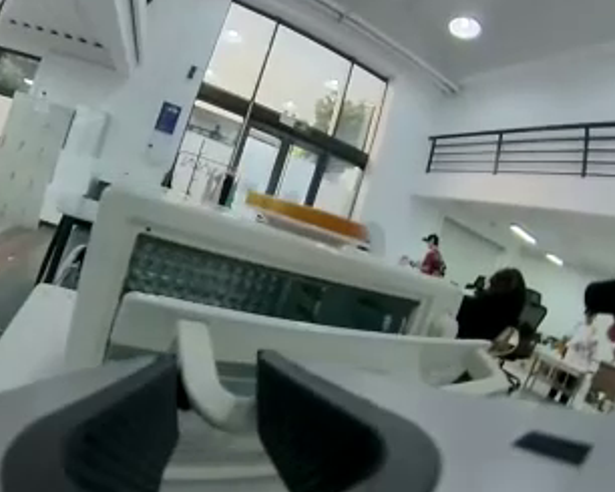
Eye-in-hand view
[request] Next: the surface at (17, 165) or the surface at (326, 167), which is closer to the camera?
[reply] The surface at (17, 165).
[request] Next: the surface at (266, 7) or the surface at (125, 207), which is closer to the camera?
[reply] The surface at (125, 207).
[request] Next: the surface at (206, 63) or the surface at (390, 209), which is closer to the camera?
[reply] The surface at (206, 63).
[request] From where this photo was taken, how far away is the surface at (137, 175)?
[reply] About 365 centimetres.
